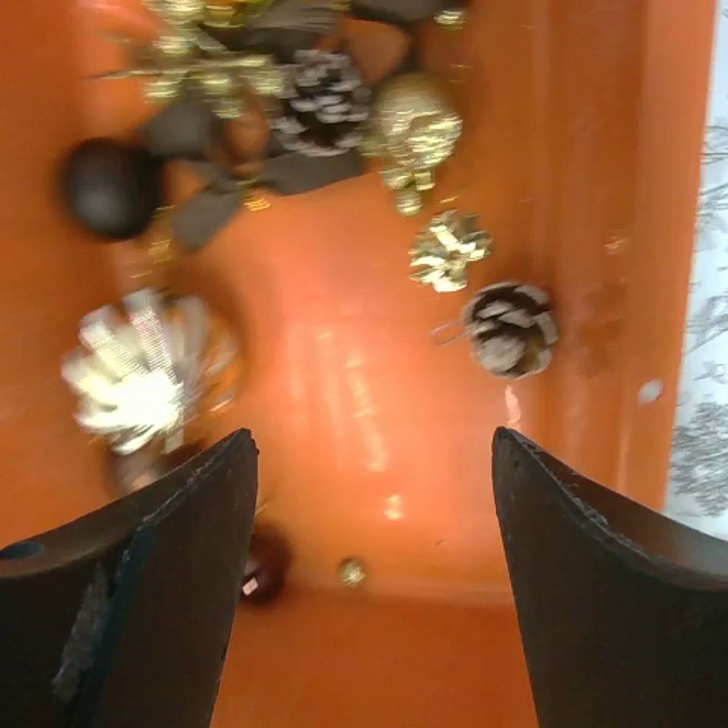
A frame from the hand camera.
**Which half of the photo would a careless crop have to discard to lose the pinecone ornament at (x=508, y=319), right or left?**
right

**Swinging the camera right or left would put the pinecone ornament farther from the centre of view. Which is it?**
left

